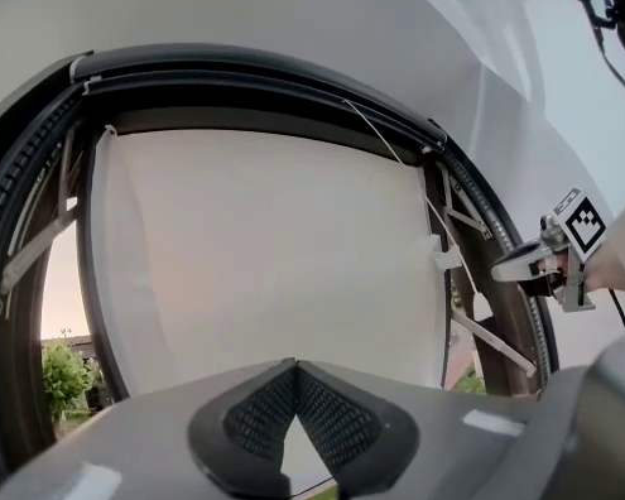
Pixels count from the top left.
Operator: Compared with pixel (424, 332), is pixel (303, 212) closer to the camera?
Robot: yes
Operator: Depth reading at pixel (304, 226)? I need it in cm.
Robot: 34.4 cm
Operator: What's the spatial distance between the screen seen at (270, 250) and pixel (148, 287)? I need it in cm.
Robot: 19.6 cm
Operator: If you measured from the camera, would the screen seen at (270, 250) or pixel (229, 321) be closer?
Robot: pixel (229, 321)
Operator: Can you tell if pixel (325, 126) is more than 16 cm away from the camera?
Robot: yes
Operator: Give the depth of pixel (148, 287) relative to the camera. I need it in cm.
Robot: 21.0 cm
